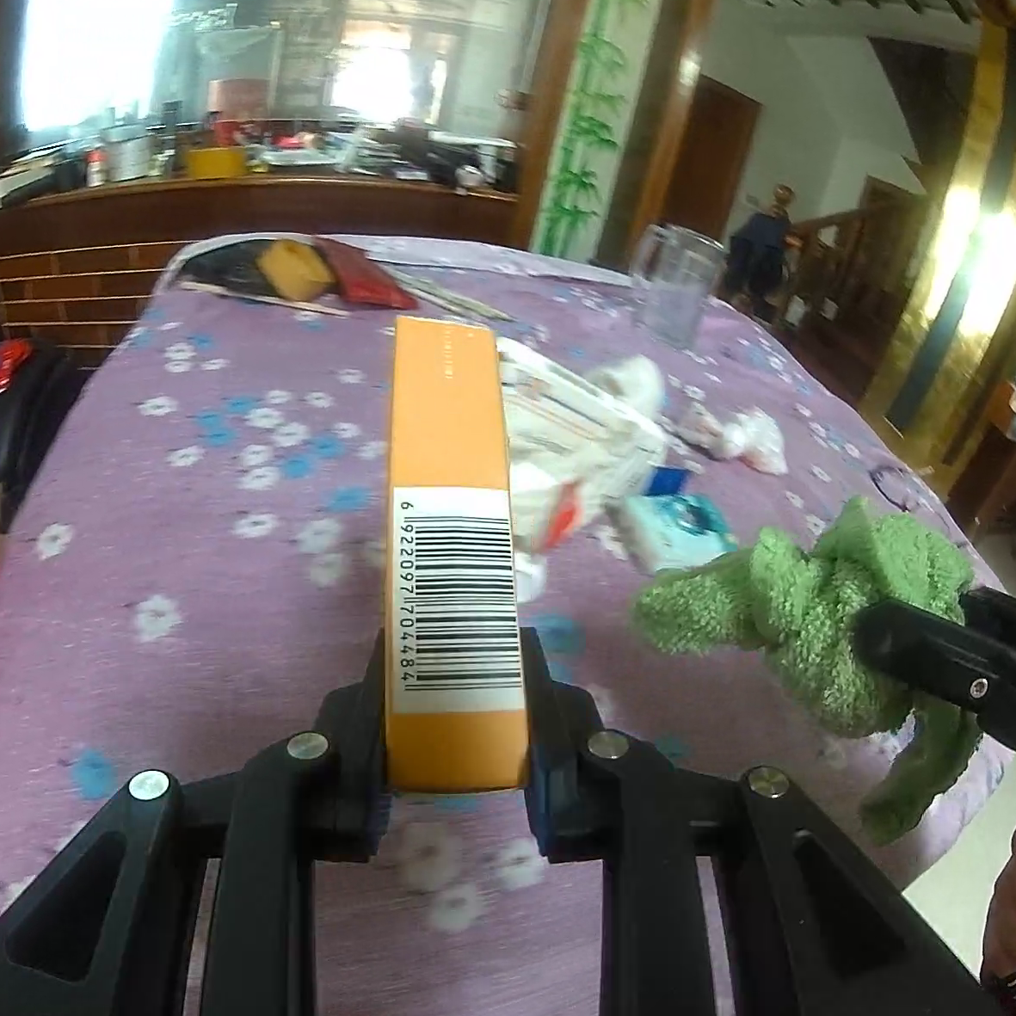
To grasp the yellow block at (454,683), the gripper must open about 2 cm.
